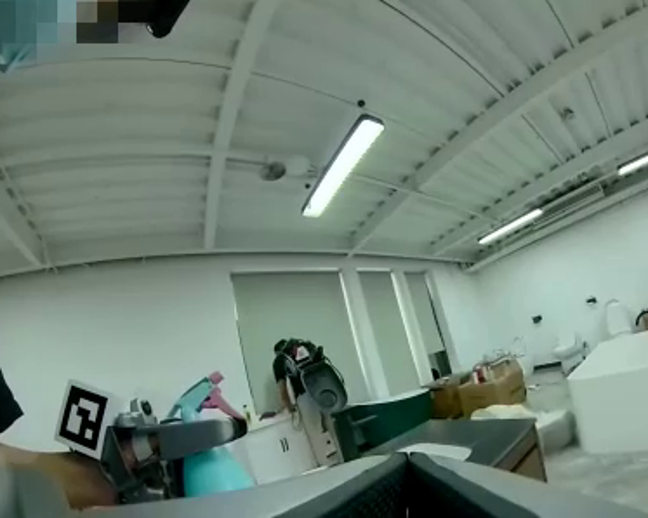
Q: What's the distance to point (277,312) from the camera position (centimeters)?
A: Approximately 343.2 cm.
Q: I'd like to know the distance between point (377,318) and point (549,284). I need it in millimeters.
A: I'd say 3380 mm.
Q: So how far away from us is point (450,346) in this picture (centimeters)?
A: Point (450,346) sits about 425.5 cm away.
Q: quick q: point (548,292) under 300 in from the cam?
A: Yes.
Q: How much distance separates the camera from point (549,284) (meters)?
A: That's 3.706 m.
